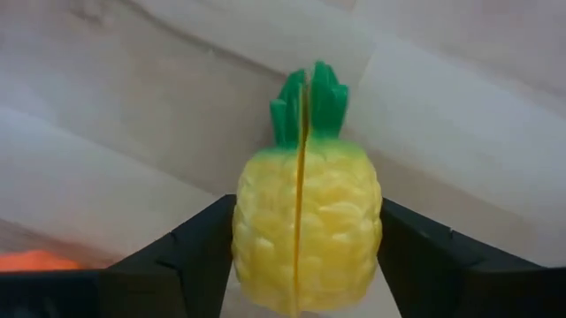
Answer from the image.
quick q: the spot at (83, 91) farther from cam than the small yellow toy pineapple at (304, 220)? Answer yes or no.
Yes
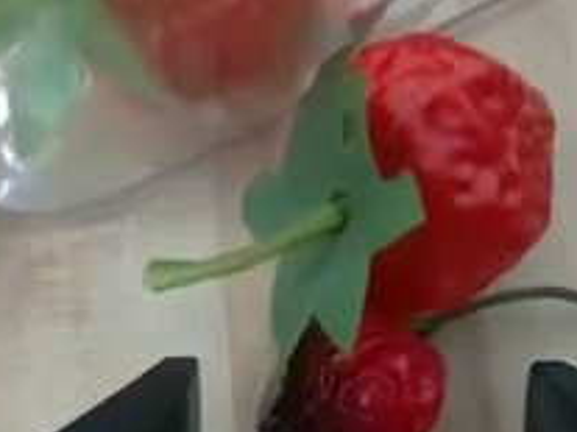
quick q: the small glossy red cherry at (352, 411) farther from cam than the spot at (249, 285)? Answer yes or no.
No
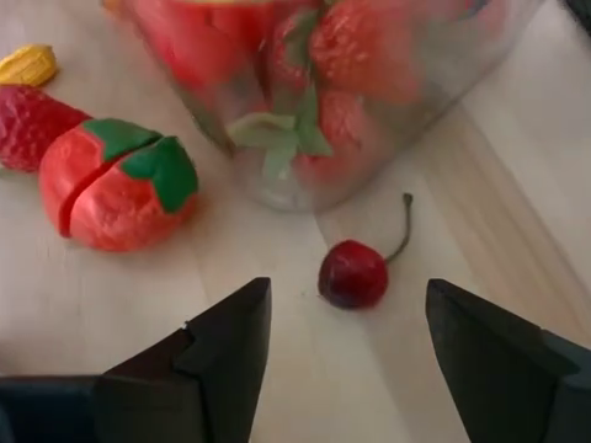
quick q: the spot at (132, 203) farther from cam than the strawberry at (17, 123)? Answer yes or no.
No
